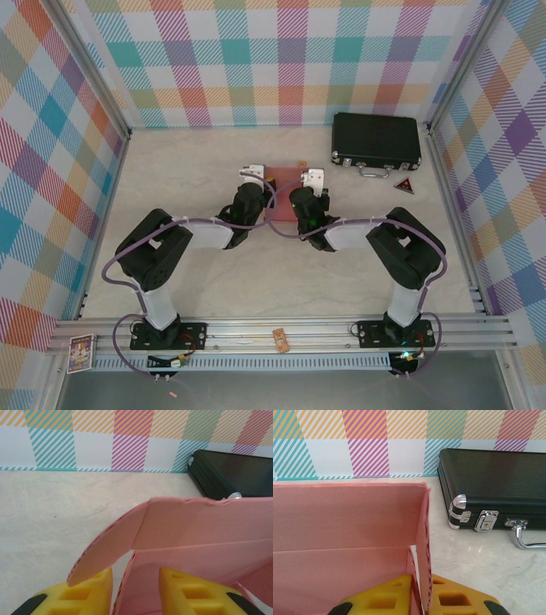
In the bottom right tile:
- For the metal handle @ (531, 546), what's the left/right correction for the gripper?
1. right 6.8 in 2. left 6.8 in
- 1
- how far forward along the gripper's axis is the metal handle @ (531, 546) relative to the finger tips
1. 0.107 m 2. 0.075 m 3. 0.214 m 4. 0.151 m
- 4
